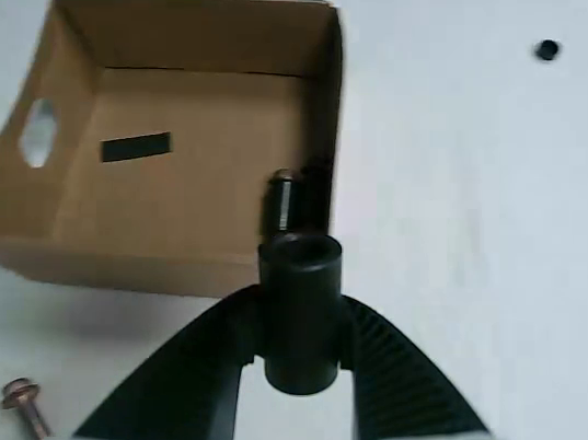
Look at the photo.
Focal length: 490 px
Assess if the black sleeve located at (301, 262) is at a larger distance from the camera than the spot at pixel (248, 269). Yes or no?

No.

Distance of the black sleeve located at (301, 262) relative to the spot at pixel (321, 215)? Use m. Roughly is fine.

About 0.19 metres apart.

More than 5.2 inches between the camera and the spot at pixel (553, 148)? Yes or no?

Yes.

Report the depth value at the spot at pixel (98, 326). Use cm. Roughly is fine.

Its depth is about 30 centimetres.

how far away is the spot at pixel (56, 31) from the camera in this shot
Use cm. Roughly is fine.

35 centimetres.

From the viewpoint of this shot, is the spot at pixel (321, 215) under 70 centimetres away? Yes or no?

Yes.

